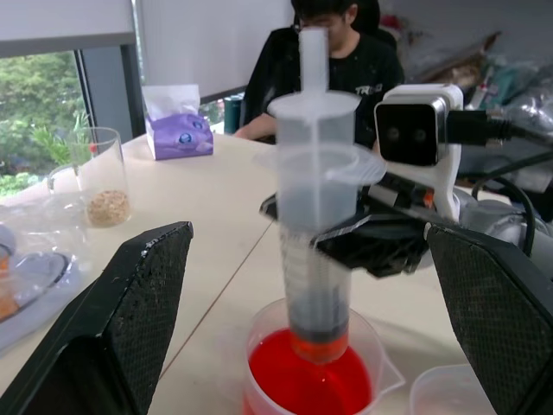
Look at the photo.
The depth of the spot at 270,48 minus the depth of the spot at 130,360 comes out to 114.4 cm.
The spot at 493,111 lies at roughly 17.6 cm from the camera.
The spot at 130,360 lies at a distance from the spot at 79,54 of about 105.9 cm.
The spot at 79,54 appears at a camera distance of 89.1 cm.
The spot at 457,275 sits 8.5 cm from the camera.
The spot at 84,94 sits 95.7 cm from the camera.
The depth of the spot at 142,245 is 7.5 cm.
